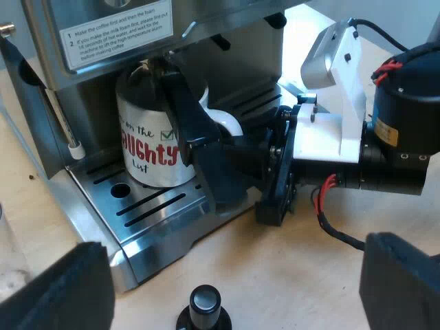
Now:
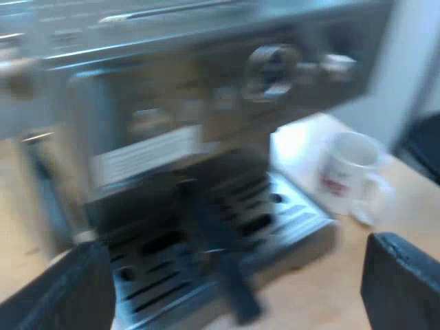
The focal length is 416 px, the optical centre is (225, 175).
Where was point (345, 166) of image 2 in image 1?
hidden
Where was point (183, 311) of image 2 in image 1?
[177, 224]
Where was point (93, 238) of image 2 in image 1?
[78, 155]
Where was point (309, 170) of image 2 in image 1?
hidden
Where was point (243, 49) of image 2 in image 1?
out of view
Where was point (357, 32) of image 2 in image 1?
out of view
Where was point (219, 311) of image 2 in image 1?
[216, 225]
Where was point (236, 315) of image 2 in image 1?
[217, 203]
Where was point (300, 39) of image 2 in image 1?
out of view
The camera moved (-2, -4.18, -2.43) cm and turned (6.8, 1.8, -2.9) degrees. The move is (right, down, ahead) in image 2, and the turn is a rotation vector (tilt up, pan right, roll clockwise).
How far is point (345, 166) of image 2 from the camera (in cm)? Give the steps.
In image 1: hidden, so can't triangulate
Depth ≈ 55.6 cm
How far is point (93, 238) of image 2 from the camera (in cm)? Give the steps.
In image 1: (78, 155)
Lens distortion: small
With the camera's turn undone = (78, 155) rotated by (-6.8, -1.8, 2.9) degrees = (63, 197)
Disparity in y = 197 - 238 = -41 px
Pixels from centre = 197 - 175 = 22 px
Depth = (focal length · move down - pixels from centre · move ahead) / disparity = (416 · (-4.18) - 22 · (-2.43)) / (-41) = (-1738.88 - (-53.46)) / (-41) = -1685.42 / (-41) = 41.1 cm
